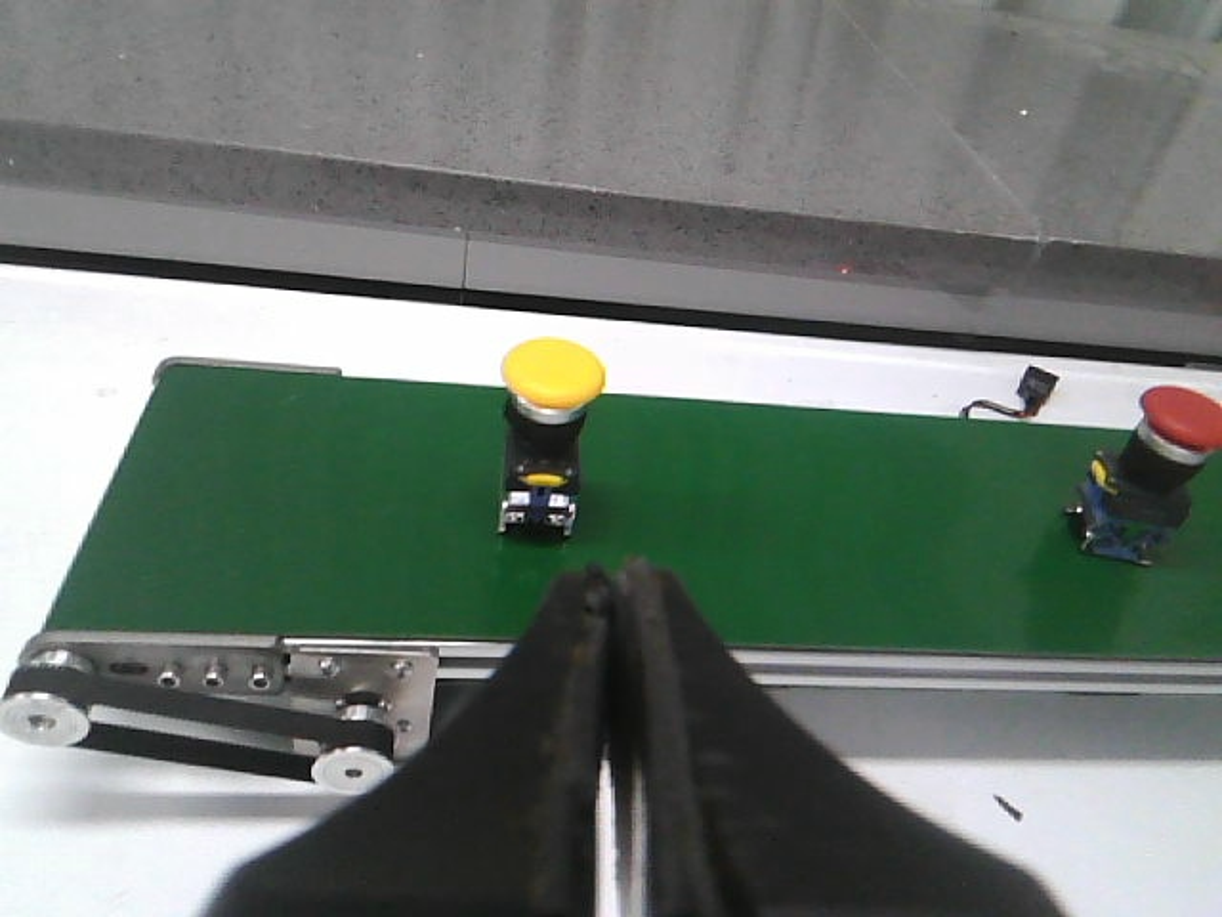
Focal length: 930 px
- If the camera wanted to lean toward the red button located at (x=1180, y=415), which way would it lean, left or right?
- right
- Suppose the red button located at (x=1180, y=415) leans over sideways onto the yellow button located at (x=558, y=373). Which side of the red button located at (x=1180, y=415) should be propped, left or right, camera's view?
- left
